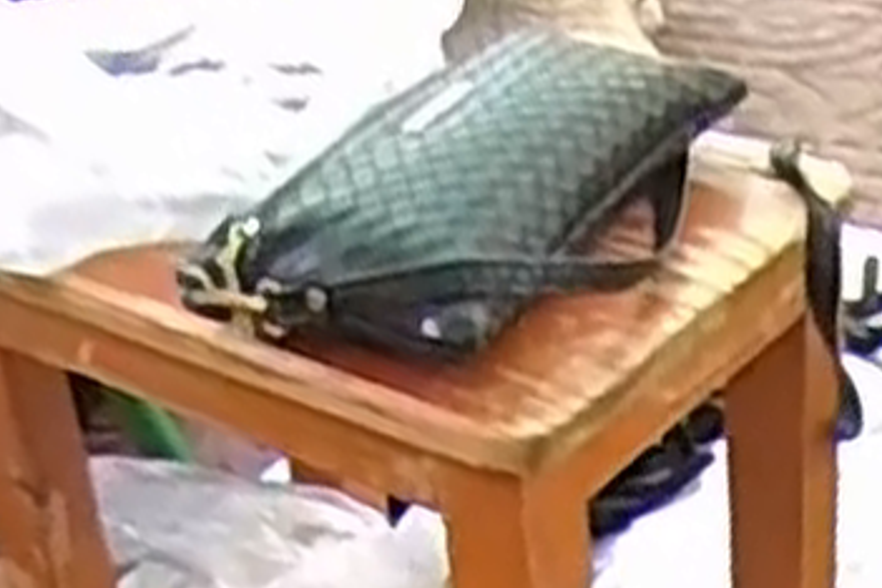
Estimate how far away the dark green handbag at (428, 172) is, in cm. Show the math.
Endpoints: (228, 322), (731, 72)
Physical size ≈ 20.4 cm
Size in the image = √((731 - 228)² + (322 - 72)²) = 562 px
Focal length ≈ 1950 px
Distance from the camera = focal length × physical size / size in the image = 1950 × 20.4 / 562 = 70.8 cm
